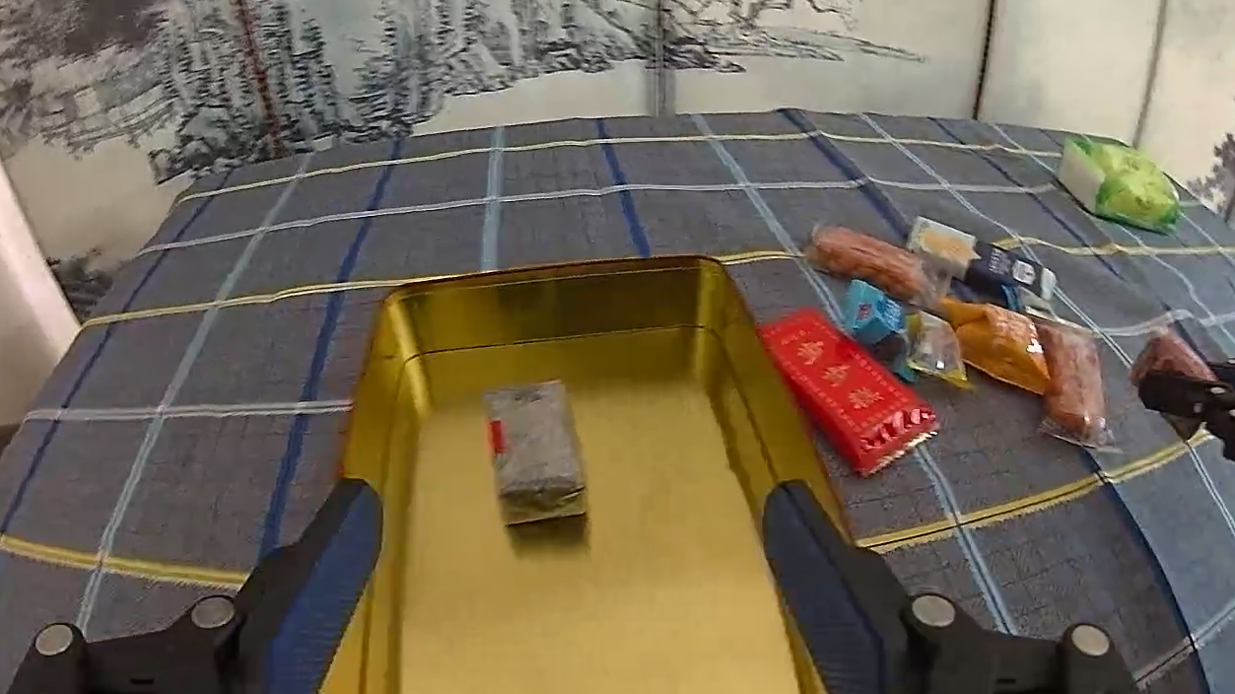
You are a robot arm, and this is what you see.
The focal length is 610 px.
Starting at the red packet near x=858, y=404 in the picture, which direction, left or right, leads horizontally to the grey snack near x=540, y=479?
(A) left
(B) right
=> (A)
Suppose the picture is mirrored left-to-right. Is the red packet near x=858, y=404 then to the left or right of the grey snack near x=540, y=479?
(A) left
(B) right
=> (A)
